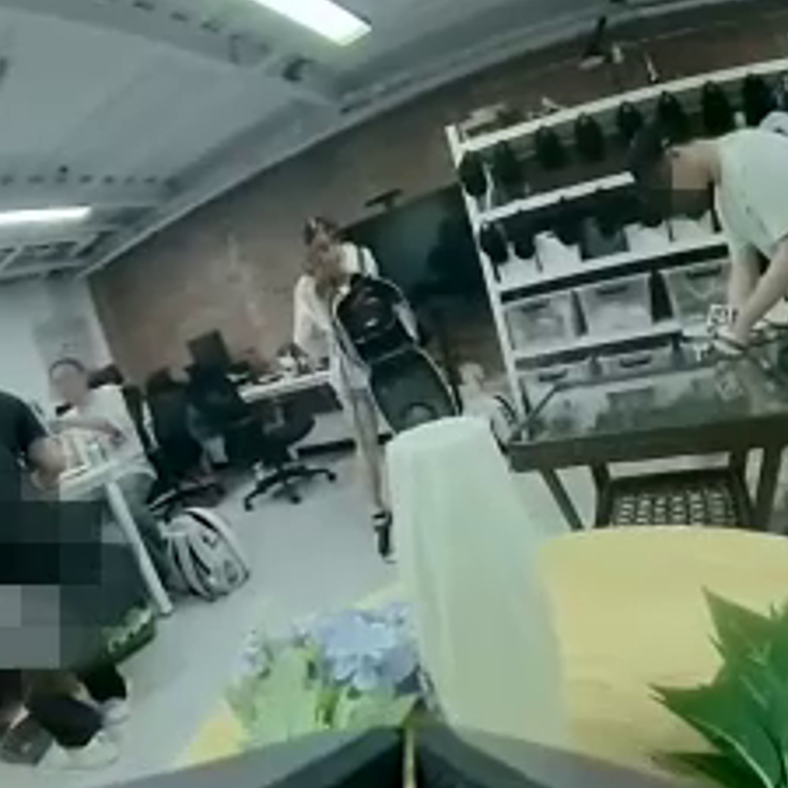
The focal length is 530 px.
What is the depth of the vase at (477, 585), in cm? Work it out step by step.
Real span ≈ 6.5 cm
Opposite edges: (403, 597), (541, 575)
Span in pixels = √((541 − 403)² + (597 − 575)²) = 140 px
Distance from the camera = focal length × real span / span in pixels = 530 × 6.5 / 140 = 24.6 cm
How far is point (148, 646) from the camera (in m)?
2.126
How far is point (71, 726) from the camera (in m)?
1.429
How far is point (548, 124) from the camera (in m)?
2.552
